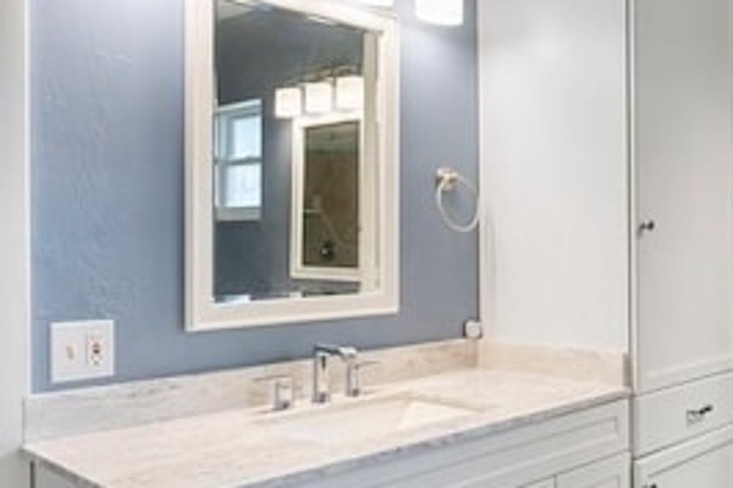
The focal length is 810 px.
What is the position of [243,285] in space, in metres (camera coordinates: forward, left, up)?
(2.04, 0.28, -0.10)

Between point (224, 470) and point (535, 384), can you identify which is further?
point (535, 384)

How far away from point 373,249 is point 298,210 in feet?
0.82

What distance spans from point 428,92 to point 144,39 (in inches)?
32.8

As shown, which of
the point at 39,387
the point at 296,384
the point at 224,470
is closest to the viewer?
the point at 224,470

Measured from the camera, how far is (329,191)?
2234 millimetres

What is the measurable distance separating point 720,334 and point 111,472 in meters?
1.77

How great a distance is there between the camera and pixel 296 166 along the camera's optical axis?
2165 millimetres

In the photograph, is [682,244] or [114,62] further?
[682,244]

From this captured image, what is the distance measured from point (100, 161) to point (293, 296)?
567mm

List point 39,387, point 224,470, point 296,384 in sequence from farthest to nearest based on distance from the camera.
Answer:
1. point 296,384
2. point 39,387
3. point 224,470

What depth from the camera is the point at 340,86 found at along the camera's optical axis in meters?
2.25

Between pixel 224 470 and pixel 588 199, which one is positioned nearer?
pixel 224 470

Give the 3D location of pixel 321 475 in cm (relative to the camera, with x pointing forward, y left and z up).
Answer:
(148, 7, -41)

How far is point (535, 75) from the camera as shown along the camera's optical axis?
2343 millimetres

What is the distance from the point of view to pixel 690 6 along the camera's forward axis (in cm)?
227

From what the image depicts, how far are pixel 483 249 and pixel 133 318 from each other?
42.5 inches

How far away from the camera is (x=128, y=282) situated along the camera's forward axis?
6.12ft

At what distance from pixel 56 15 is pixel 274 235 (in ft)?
2.23

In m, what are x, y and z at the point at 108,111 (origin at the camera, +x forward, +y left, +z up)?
(1.84, 0.53, 0.28)

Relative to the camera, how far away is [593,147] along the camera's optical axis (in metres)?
2.18

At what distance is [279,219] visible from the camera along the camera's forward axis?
2.13m

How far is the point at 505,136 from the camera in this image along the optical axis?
2.43 m
